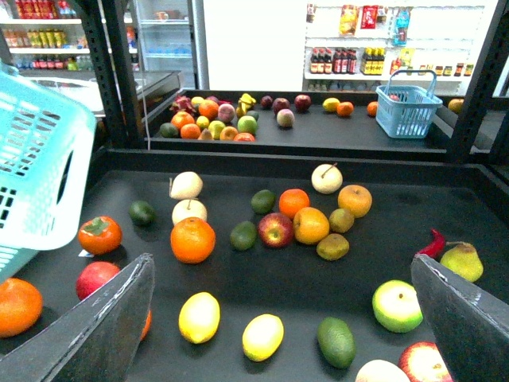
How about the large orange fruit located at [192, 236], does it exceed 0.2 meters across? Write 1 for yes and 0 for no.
0
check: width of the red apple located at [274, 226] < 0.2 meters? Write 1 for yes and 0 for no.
1
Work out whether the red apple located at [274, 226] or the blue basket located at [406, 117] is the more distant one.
blue basket
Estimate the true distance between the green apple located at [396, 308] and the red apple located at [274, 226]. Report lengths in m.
0.290
